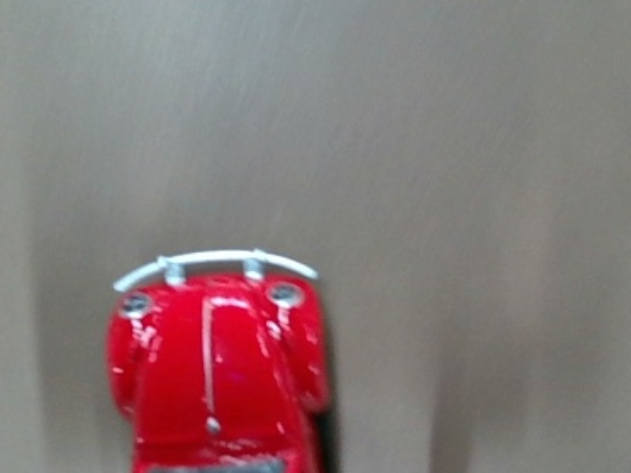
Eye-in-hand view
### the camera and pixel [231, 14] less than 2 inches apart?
No

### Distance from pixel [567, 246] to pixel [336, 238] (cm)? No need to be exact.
~5 centimetres

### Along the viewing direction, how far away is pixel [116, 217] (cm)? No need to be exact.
~15 centimetres

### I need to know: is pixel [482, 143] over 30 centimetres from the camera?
No

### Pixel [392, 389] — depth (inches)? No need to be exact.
~6 inches

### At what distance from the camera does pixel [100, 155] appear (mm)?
~150 millimetres

